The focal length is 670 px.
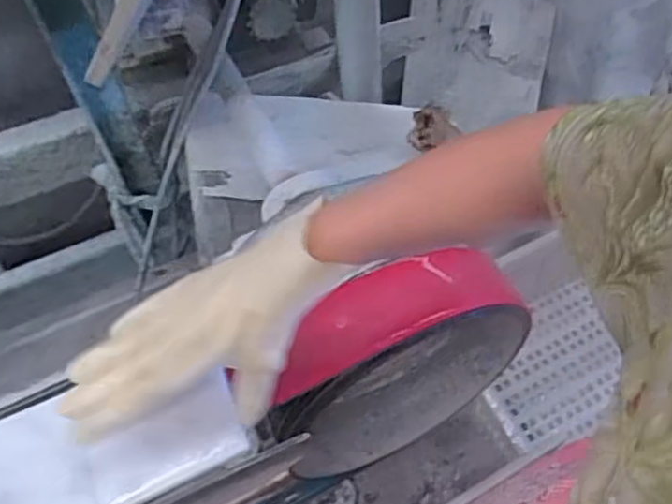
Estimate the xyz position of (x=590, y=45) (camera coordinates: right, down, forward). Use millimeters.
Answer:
(507, -411, 1232)

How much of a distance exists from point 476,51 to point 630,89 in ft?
1.112

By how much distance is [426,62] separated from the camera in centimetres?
140.7

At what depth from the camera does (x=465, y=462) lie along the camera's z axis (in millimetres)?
1258

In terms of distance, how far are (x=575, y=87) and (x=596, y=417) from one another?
66.7 centimetres

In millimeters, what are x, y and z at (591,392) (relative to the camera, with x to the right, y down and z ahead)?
(439, 238, 1094)

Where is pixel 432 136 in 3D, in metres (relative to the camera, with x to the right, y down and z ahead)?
(0.137, -0.159, 0.891)

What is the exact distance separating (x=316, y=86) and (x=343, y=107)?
0.072 metres

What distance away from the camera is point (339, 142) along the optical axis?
1.004 metres

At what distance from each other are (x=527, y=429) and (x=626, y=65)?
70.3 centimetres

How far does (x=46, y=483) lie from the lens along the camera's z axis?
50.6cm

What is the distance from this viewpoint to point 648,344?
26.5 cm

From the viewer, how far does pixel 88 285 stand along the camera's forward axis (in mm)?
1401

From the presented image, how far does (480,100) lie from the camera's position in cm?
144.3

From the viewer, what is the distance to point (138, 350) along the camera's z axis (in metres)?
0.477

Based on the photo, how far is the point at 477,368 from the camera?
772 millimetres
